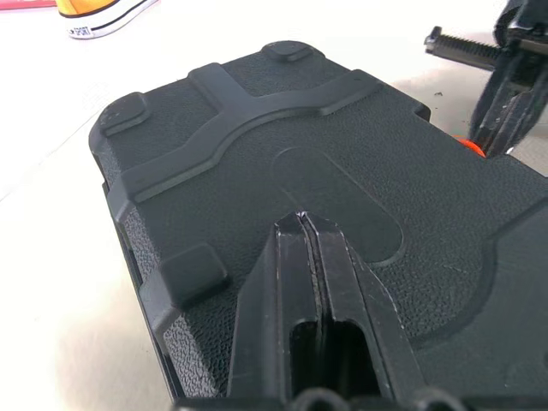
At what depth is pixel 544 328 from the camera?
0.286 feet

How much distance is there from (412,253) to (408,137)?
63mm

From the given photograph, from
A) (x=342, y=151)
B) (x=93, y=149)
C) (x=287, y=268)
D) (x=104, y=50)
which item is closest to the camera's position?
(x=287, y=268)

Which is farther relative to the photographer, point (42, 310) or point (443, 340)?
point (42, 310)

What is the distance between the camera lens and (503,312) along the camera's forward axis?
8.9 cm

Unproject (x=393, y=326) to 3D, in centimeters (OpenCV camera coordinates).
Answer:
(2.4, 2.4, 6.6)

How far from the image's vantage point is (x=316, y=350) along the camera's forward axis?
0.062 metres

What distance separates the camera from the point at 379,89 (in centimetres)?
15.5

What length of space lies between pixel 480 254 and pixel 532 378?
38 millimetres

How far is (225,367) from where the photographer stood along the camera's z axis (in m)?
0.095

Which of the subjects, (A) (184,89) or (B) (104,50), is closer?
(A) (184,89)

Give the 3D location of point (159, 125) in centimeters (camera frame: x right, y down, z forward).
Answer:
(-5.8, -4.1, 17.2)

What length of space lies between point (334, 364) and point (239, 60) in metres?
0.173

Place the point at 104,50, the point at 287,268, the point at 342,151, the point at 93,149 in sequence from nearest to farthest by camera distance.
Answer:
1. the point at 287,268
2. the point at 342,151
3. the point at 93,149
4. the point at 104,50

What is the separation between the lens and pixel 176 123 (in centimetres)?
16.5

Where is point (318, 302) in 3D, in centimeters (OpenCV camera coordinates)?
(0.9, 1.8, 6.3)

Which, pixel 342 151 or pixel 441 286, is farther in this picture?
pixel 342 151

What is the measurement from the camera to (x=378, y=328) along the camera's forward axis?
6.2 cm

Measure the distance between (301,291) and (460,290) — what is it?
5.5 cm

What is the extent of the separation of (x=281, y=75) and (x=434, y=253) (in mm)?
116

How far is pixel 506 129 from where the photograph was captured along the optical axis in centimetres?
17.1

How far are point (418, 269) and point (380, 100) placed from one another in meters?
0.084

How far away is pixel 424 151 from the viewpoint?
14.4 cm
